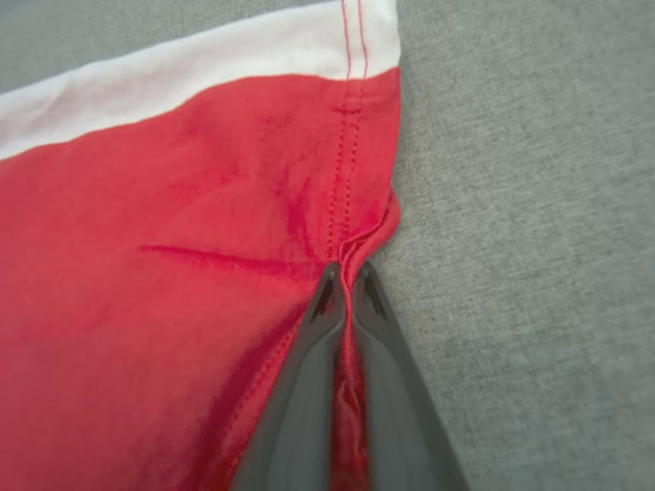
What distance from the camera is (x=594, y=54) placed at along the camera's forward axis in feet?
0.329

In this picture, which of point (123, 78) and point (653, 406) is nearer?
point (653, 406)

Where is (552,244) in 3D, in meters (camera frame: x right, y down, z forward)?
(0.060, 0.000, 0.087)

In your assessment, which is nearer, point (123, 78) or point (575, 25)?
point (575, 25)

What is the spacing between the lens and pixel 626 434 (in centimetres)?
7.2

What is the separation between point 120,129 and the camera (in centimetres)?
13.5

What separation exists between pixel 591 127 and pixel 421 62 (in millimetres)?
56

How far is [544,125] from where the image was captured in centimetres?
9.7

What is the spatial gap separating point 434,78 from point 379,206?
0.050m

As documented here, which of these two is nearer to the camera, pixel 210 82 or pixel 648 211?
pixel 648 211

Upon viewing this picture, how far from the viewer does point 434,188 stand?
9.8 centimetres

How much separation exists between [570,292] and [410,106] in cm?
7.2

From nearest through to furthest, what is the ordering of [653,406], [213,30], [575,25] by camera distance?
1. [653,406]
2. [575,25]
3. [213,30]

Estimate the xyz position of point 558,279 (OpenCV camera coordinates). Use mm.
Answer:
(59, 9, 84)

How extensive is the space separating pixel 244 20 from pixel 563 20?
0.117m

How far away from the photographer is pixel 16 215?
0.439ft

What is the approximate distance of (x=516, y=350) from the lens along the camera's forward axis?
3.21 inches

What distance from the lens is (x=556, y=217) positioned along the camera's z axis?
0.290 ft

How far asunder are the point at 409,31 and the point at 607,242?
0.094 metres

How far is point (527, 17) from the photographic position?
4.32 inches

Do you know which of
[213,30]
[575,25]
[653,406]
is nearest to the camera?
[653,406]

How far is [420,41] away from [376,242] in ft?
0.252

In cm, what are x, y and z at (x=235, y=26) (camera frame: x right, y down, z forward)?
(-3.7, -8.8, 13.3)
